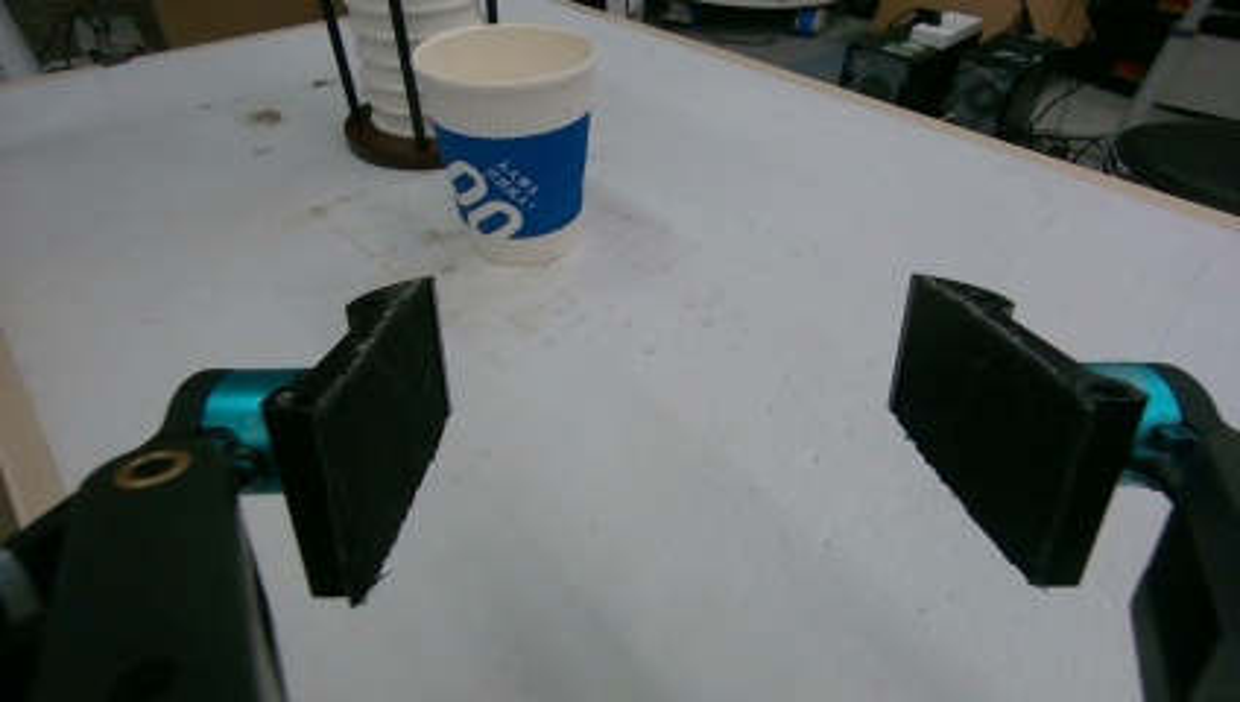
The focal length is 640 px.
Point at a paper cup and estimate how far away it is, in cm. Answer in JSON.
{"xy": [481, 62], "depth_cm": 30.1}
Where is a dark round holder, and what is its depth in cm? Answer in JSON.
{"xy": [390, 153], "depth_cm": 37.8}
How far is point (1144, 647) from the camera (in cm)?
6.9
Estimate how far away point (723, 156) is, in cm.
40.6
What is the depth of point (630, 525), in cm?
20.6
